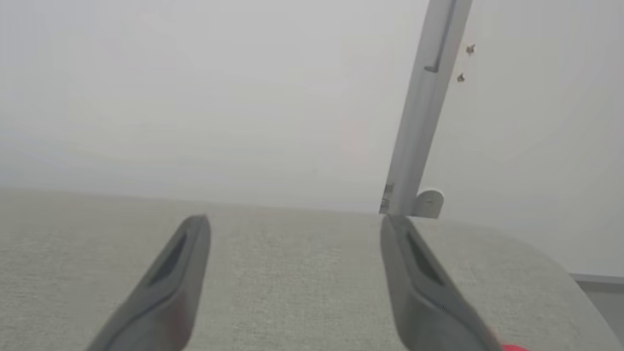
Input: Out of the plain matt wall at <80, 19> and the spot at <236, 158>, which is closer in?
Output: The nearer to the camera, of the plain matt wall at <80, 19> and the spot at <236, 158>, is the plain matt wall at <80, 19>.
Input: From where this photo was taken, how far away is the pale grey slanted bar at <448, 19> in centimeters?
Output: The pale grey slanted bar at <448, 19> has a depth from the camera of 49.1 centimetres.
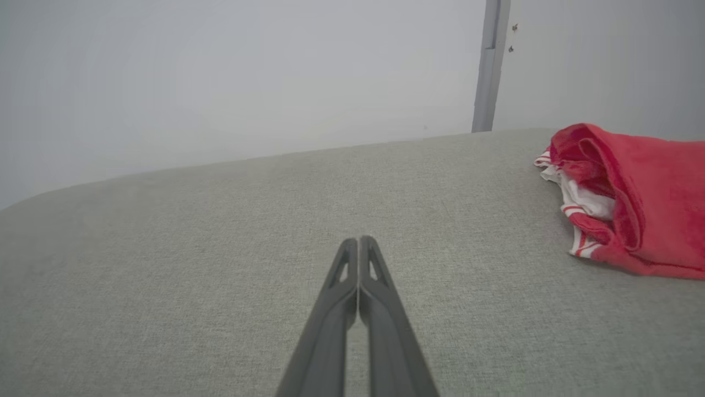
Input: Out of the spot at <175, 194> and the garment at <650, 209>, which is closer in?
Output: The nearer to the camera, of the spot at <175, 194> and the garment at <650, 209>, is the garment at <650, 209>.
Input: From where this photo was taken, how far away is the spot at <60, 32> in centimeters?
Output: The spot at <60, 32> has a depth from the camera of 49.3 centimetres.
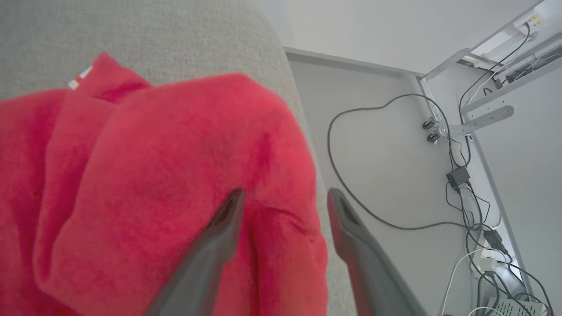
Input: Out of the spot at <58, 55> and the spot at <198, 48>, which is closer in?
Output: The nearer to the camera, of the spot at <58, 55> and the spot at <198, 48>, is the spot at <58, 55>.
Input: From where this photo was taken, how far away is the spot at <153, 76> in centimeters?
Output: The spot at <153, 76> has a depth from the camera of 19.2 centimetres.
